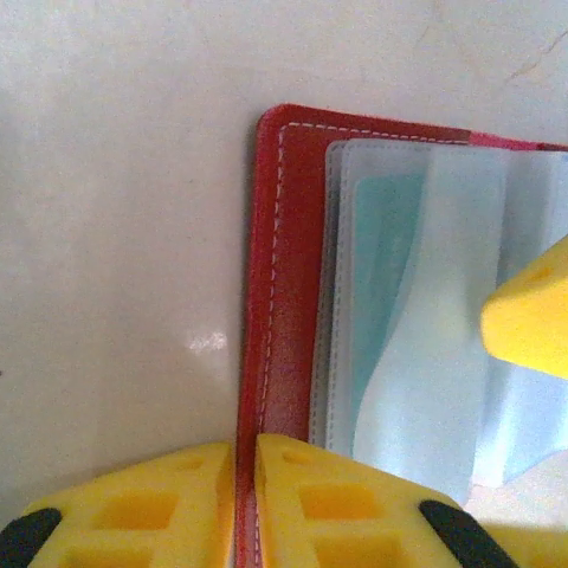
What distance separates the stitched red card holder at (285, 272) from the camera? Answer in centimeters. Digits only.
8.7
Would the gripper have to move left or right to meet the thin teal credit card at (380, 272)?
right
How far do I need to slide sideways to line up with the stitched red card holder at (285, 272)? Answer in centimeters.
0.8 to the right
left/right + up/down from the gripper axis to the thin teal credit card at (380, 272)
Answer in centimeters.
2.8 to the right / 3.3 up
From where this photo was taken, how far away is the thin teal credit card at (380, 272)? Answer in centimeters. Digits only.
9.4
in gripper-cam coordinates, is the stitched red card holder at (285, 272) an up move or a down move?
up
